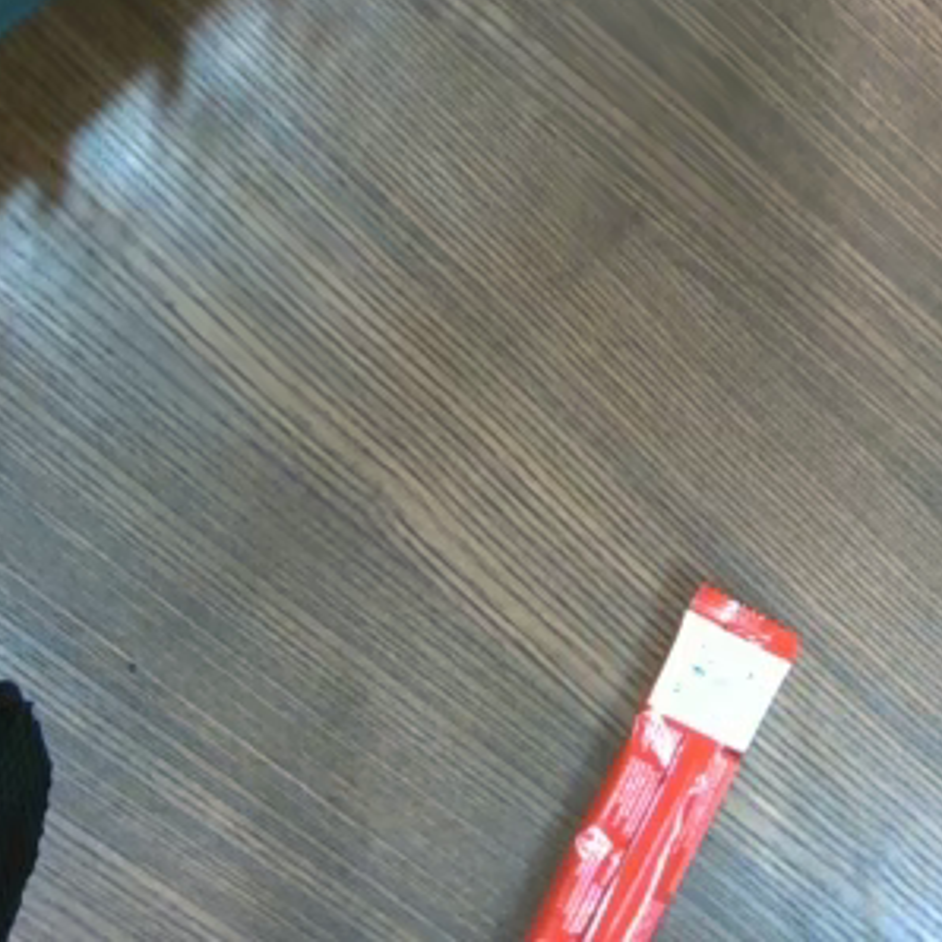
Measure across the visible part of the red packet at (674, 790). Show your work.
Physical span ≈ 2.8 cm
Endpoints: (618, 763), (715, 811)
Span in the image = √((715 − 618)² + (811 − 763)²) = 108 px
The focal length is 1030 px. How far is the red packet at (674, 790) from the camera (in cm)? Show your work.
Depth = focal length × physical span ÷ span in the image = 1030 × 2.8 ÷ 108 = 26.7 cm
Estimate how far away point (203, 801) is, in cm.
23.4
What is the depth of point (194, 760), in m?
0.23
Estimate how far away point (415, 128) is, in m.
0.25
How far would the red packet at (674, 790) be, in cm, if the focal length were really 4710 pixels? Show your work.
Depth = focal length × physical span ÷ span in the image = 4710 × 2.8 ÷ 108 = 122.1 cm
